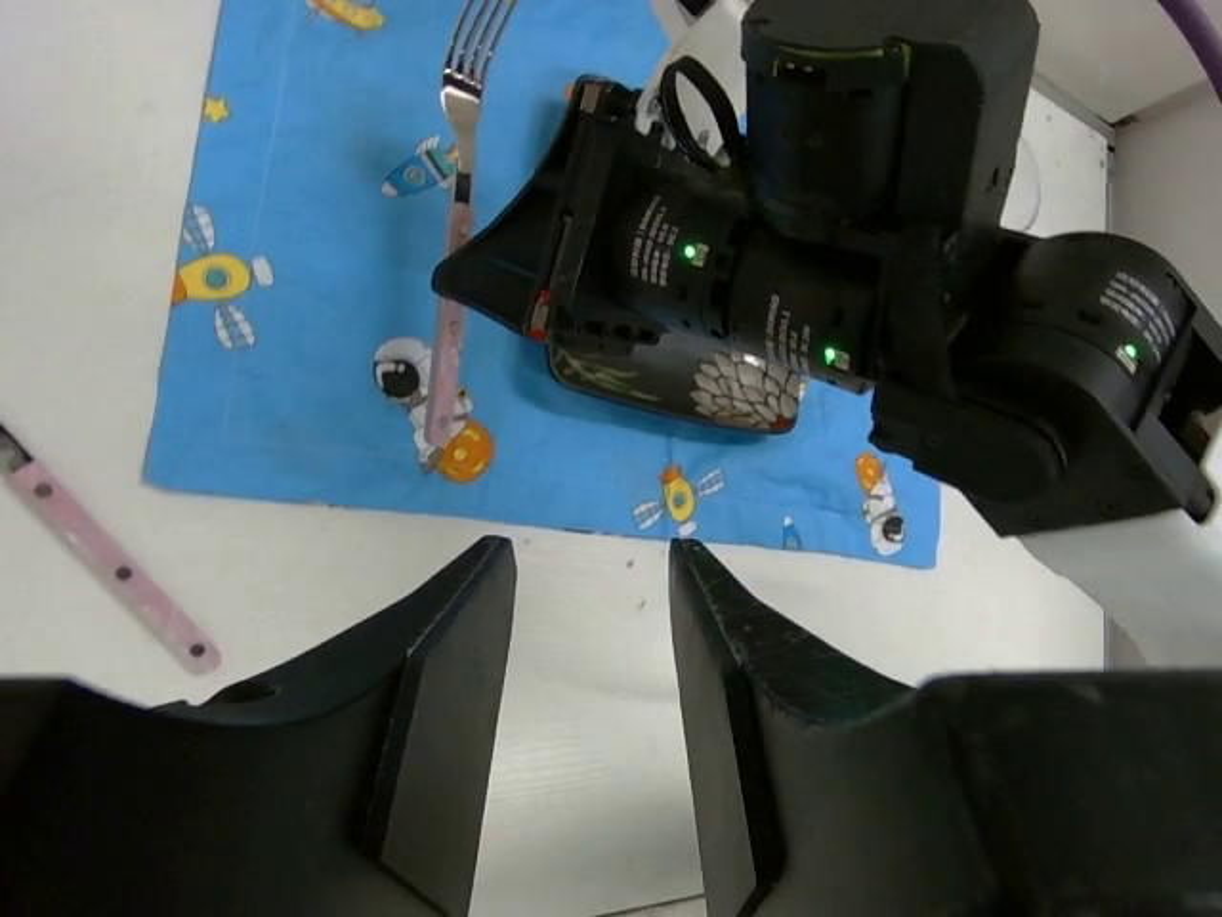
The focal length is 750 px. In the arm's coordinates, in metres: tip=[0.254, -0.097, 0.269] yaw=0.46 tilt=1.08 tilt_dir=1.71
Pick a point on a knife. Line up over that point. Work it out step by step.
Knife: pixel (105, 554)
Going straight down, the gripper lands at: (339, 550)
Error right in the image ≈ -0.097 m
Error up in the image ≈ -0.001 m
Image right, in the arm's axes = (cos(yaw), sin(yaw)) = (cos(0.46), sin(0.46)) = (0.896, 0.444)
Image up, in the arm's axes = (-sin(yaw), cos(yaw)) = (-0.444, 0.896)
Move = error right × image right + error up × image up = -0.097 × (0.896, 0.444) + (-0.001) × (-0.444, 0.896) = (-0.086, -0.044) m
Goal = tip + move = (0.254, -0.097) + (-0.086, -0.044) = (0.168, -0.141) m
Length of the move = √((-0.086)² + (-0.044)²) = 0.097 m
Lined up already (within 0.02 m)? 0.097 ≥ 0.02, so no
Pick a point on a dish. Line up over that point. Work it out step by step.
Dish: pixel (661, 379)
Going straight down, the gripper lands at: (339, 550)
Error right in the image ≈ 0.184 m
Error up in the image ≈ 0.104 m
Image right, in the arm's axes = (cos(yaw), sin(yaw)) = (cos(0.46), sin(0.46)) = (0.896, 0.444)
Image up, in the arm's axes = (-sin(yaw), cos(yaw)) = (-0.444, 0.896)
Move = error right × image right + error up × image up = 0.184 × (0.896, 0.444) + 0.104 × (-0.444, 0.896) = (0.119, 0.175) m
Goal = tip + move = (0.254, -0.097) + (0.119, 0.175) = (0.373, 0.078) m
Length of the move = √(0.119² + 0.175²) = 0.212 m
Lined up already (within 0.02 m)? 0.212 ≥ 0.02, so no
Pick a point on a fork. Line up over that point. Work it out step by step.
Fork: pixel (447, 360)
Going straight down, the gripper lands at: (339, 550)
Error right in the image ≈ 0.038 m
Error up in the image ≈ 0.090 m
Image right, in the arm's axes = (cos(yaw), sin(yaw)) = (cos(0.46), sin(0.46)) = (0.896, 0.444)
Image up, in the arm's axes = (-sin(yaw), cos(yaw)) = (-0.444, 0.896)
Move = error right × image right + error up × image up = 0.038 × (0.896, 0.444) + 0.090 × (-0.444, 0.896) = (-0.006, 0.098) m
Goal = tip + move = (0.254, -0.097) + (-0.006, 0.098) = (0.248, 0.001) m
Length of the move = √((-0.006)² + 0.098²) = 0.098 m
Lined up already (within 0.02 m)? 0.098 ≥ 0.02, so no
